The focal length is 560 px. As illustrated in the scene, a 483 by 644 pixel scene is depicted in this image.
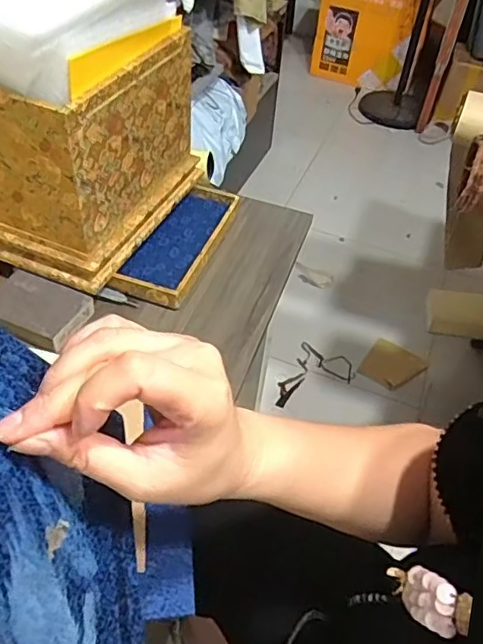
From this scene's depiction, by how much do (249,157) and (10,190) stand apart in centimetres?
158.2

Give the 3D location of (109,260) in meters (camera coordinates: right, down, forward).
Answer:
(-0.145, -0.069, 0.619)

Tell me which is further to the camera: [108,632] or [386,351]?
[386,351]

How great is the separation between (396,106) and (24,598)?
2.444 metres

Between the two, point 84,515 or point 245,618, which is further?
point 245,618

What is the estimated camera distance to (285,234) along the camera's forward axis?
749 mm

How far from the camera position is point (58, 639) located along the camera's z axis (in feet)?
0.816

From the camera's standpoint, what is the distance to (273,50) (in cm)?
162.3

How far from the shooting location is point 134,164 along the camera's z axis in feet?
2.017

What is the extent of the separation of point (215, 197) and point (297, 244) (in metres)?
0.131

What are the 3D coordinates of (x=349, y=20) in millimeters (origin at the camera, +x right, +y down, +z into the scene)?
(455, -1268, 2260)

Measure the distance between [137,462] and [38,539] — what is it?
54 mm

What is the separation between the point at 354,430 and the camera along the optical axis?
41.9 centimetres

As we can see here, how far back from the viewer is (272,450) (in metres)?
0.335

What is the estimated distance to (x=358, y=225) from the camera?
74.61 inches

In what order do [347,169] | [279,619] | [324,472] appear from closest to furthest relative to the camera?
[324,472] → [279,619] → [347,169]

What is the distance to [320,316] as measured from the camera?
5.208 feet

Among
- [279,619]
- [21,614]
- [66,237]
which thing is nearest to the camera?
[21,614]

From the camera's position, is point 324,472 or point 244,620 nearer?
point 324,472

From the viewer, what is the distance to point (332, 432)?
1.320 feet

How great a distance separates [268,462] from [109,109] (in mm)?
378

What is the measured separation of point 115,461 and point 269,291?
0.426 meters

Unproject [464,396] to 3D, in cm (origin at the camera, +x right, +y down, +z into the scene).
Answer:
(59.9, 19.9, 149.0)
